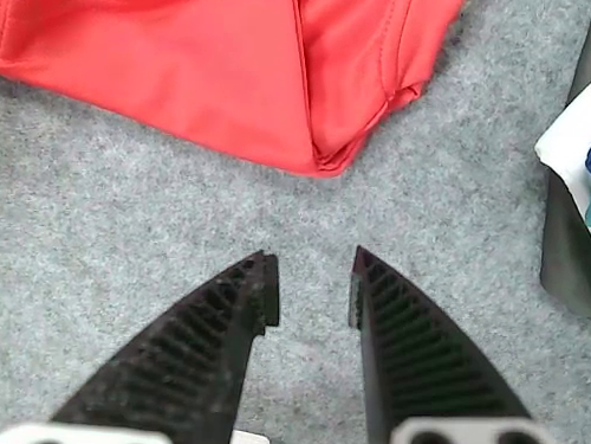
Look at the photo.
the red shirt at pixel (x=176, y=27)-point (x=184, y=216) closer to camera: the red shirt at pixel (x=176, y=27)
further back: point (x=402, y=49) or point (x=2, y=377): point (x=2, y=377)
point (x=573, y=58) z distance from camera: 0.24 m
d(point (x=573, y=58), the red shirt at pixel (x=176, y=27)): 0.18 m
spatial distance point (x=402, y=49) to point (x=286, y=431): 0.20 m
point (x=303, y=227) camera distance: 0.26 m
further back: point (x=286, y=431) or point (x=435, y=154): point (x=286, y=431)
